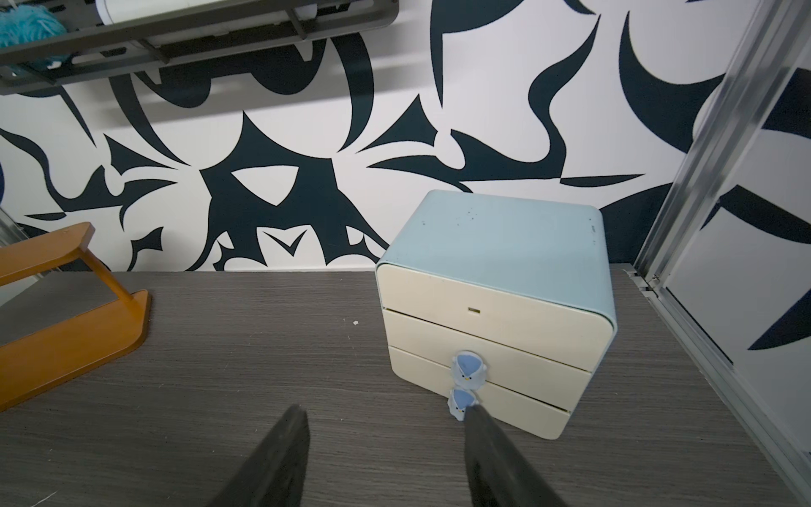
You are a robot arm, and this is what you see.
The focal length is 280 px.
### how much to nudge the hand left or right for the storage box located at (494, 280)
Right: 74mm

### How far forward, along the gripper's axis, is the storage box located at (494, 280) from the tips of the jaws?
117mm

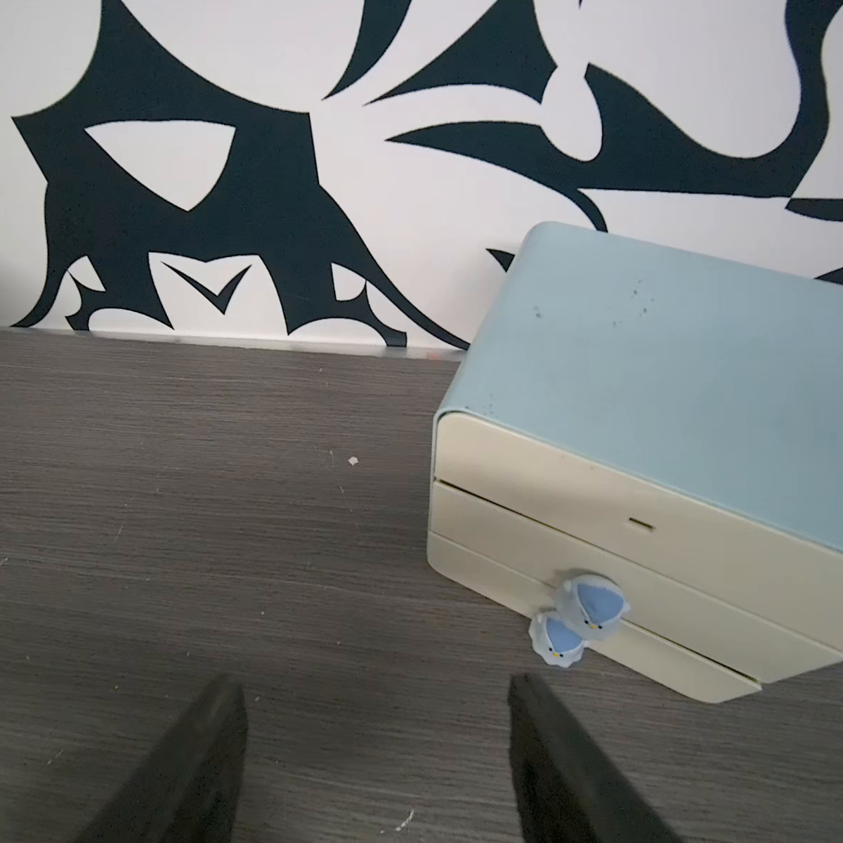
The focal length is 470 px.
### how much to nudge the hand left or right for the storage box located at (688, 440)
Right: 110mm

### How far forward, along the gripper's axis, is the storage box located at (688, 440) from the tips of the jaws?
91mm

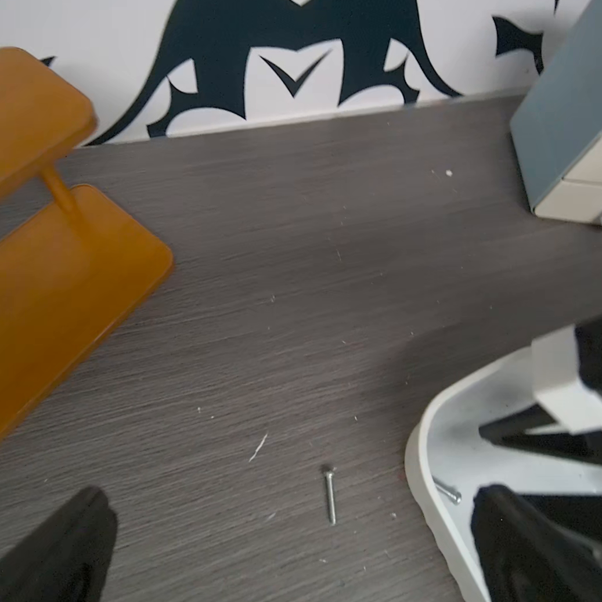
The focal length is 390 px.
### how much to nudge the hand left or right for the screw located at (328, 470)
Right: 35mm

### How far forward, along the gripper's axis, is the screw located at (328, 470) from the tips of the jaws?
149mm

